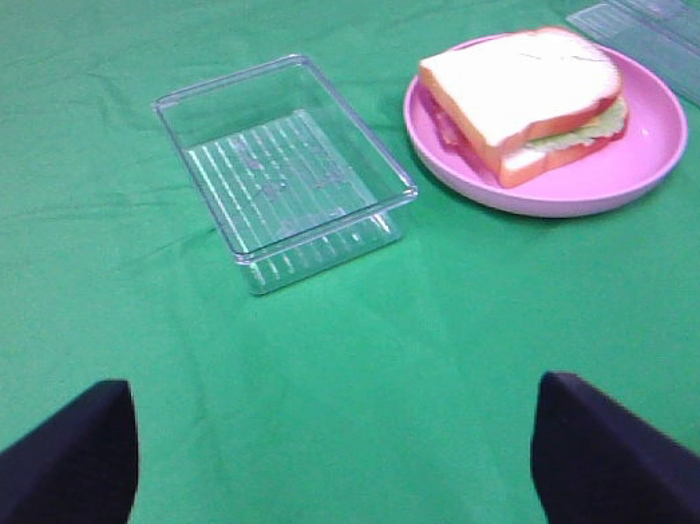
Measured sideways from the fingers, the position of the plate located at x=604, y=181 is 21.0 cm to the right.
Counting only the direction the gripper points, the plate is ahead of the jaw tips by 37.9 cm.
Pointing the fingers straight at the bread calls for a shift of 14.4 cm to the right and 0.7 cm up.
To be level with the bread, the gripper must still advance 40.9 cm.
